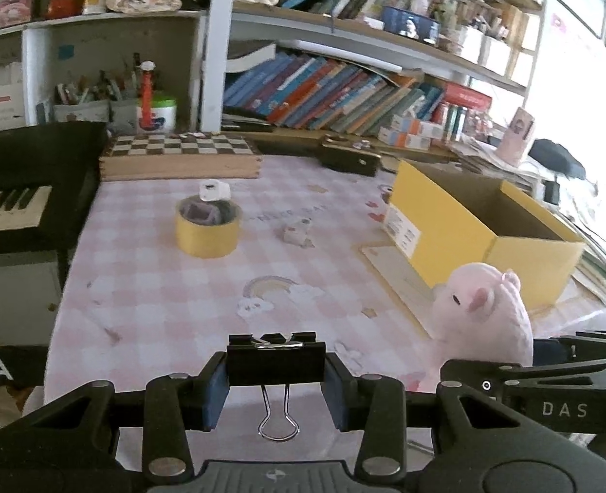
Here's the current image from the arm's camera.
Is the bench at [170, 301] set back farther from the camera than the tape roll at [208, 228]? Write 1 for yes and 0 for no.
0
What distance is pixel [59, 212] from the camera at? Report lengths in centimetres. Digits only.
42.9
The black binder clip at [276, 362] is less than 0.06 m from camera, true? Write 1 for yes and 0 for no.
0
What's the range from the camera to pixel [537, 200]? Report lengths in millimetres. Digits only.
846
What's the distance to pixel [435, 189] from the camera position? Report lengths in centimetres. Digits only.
44.4
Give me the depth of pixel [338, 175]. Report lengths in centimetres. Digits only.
75.3
